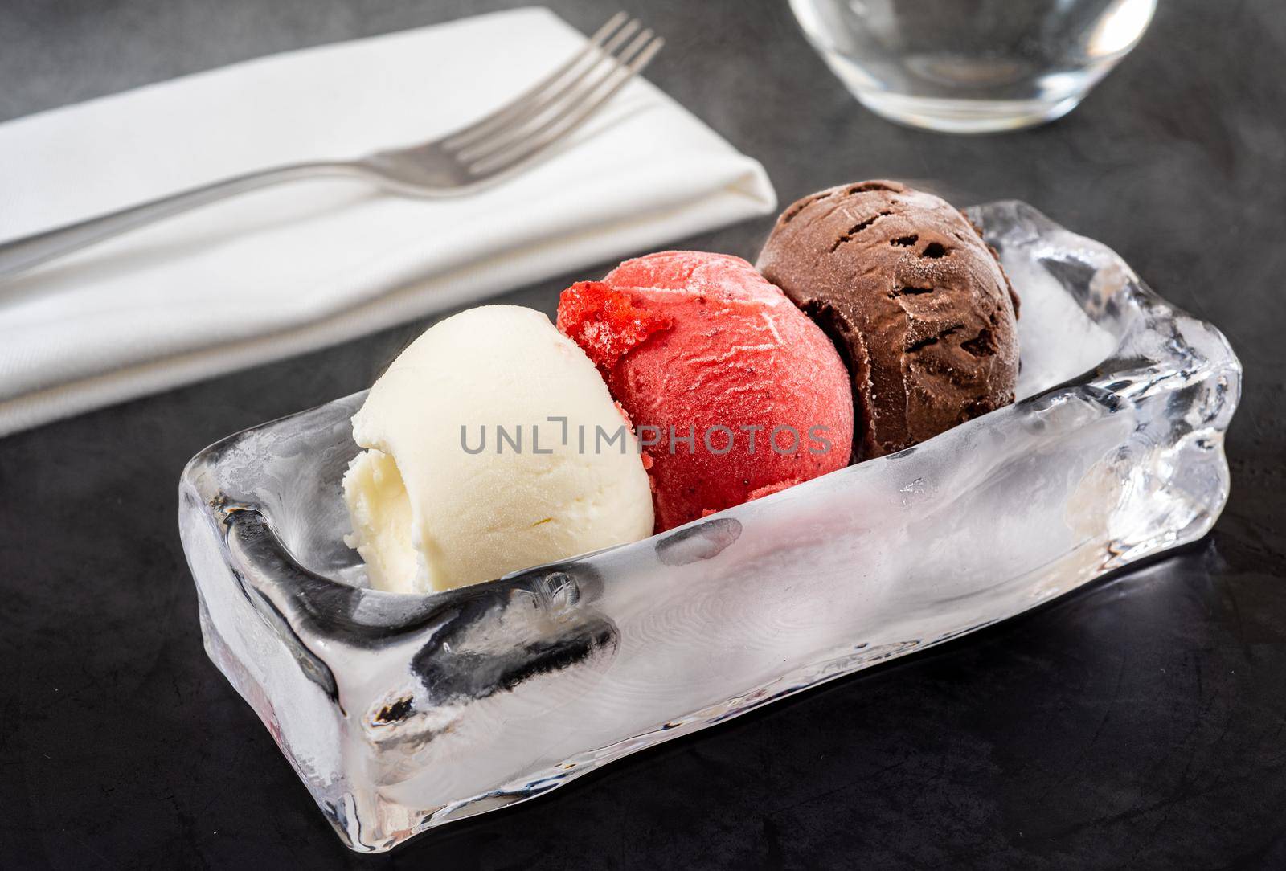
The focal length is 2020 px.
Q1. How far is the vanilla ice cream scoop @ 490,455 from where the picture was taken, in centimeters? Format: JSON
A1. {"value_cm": 34.7}

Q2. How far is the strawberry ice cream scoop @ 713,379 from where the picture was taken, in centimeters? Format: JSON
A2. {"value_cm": 36.4}

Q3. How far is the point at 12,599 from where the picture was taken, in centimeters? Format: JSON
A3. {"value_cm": 39.9}

